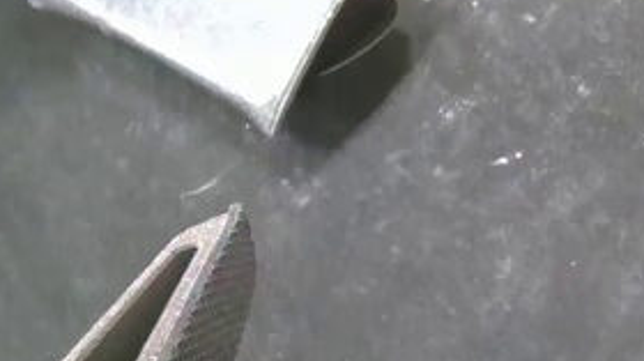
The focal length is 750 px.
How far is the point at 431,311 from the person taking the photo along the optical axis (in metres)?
0.249

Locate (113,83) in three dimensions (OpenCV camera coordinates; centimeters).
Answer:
(-8.9, -4.1, 36.3)

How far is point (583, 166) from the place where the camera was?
9.71 inches

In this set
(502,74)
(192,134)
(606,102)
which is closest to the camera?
(606,102)

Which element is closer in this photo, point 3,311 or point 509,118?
point 509,118

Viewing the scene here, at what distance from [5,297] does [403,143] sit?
0.590ft

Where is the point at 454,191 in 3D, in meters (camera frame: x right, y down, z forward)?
(0.047, 0.004, 0.264)

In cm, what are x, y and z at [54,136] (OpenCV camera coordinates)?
(-11.6, -1.8, 36.5)

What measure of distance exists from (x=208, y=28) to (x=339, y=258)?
0.103 metres

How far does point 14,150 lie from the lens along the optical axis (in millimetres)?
372

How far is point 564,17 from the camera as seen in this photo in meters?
0.276

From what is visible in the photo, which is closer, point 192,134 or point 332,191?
point 332,191

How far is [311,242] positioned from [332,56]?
7.8 cm

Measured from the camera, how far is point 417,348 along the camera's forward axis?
24.5 cm

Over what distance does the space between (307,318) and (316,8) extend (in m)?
0.110

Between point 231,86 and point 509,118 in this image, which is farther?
point 231,86

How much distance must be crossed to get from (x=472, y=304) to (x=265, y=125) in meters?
0.103

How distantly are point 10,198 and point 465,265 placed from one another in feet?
0.700

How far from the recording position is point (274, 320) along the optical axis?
0.274 meters

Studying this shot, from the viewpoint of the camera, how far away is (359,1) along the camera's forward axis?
0.978ft

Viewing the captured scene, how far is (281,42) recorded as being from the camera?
0.285m

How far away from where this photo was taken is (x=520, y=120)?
0.869ft

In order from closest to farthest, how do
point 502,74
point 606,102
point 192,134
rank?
point 606,102
point 502,74
point 192,134
